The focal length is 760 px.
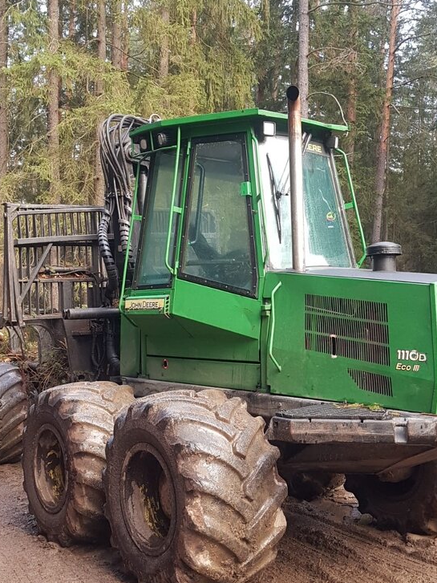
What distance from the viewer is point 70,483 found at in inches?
222

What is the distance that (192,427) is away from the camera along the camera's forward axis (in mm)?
4539

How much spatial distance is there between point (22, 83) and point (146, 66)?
3.38 metres

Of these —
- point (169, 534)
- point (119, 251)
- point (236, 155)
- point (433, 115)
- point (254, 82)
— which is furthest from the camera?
point (433, 115)

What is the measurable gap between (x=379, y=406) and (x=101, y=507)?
231cm

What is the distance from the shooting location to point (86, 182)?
17149 millimetres

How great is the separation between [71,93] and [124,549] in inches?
586

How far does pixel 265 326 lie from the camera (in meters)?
5.26

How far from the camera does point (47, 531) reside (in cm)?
602

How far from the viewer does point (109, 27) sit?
19965mm

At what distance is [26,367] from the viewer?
8866 mm

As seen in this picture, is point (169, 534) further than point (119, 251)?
No

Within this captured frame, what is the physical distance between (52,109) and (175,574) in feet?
48.7

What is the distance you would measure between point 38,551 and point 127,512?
3.80ft

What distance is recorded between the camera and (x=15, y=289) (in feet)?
26.6

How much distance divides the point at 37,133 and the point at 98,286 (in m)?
12.1

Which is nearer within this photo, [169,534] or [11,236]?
[169,534]

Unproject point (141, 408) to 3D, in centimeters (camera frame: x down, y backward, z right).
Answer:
(77, -495, -50)

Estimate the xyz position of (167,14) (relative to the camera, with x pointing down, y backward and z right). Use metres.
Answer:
(-6.68, -18.32, -1.22)

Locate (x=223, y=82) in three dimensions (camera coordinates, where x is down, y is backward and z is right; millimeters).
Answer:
(-5251, -19091, 121)

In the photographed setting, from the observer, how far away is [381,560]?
5.45 meters

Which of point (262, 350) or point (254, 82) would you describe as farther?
point (254, 82)

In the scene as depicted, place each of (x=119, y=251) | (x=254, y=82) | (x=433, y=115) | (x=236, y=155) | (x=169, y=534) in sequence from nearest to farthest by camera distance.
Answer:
(x=169, y=534), (x=236, y=155), (x=119, y=251), (x=254, y=82), (x=433, y=115)
